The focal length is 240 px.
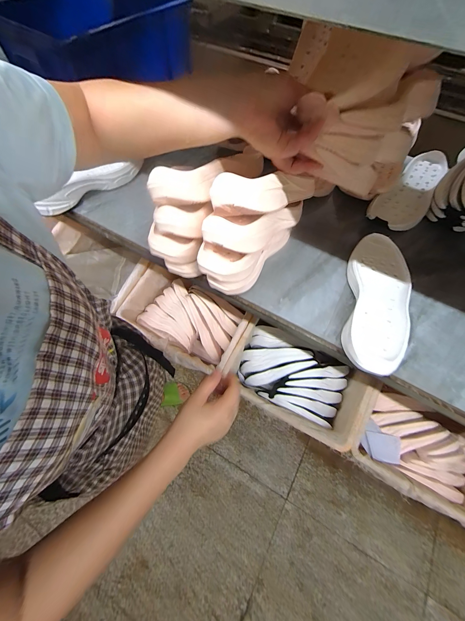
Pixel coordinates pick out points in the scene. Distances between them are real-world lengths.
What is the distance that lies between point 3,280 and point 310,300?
0.419 metres

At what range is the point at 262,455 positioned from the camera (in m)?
1.136

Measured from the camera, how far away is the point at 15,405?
19.6 centimetres

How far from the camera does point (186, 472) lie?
1100mm

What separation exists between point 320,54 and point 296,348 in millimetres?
751

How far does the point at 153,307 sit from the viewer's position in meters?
1.021

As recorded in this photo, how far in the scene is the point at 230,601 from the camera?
0.881 metres

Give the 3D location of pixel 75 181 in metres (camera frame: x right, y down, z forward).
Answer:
(-0.339, -0.279, 0.515)

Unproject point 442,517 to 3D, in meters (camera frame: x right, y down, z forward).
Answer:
(0.917, 0.904, 1.042)

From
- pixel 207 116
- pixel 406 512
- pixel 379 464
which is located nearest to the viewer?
pixel 207 116

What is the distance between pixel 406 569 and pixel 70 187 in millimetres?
1725

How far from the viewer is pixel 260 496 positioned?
105.0cm

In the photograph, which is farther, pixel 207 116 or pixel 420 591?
pixel 420 591

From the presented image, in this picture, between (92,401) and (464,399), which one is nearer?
(92,401)

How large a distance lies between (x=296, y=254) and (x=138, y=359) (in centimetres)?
39.5

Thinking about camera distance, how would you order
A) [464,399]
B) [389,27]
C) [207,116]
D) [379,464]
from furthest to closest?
[379,464], [464,399], [207,116], [389,27]

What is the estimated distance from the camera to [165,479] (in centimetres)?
30.7

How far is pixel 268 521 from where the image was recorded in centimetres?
101.5

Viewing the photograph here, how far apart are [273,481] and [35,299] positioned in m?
1.235

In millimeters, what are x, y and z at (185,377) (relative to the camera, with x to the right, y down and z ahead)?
(-251, 356, 1275)

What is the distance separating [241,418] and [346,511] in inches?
22.92

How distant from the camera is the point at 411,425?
0.823 metres

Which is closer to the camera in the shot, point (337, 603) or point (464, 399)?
point (464, 399)
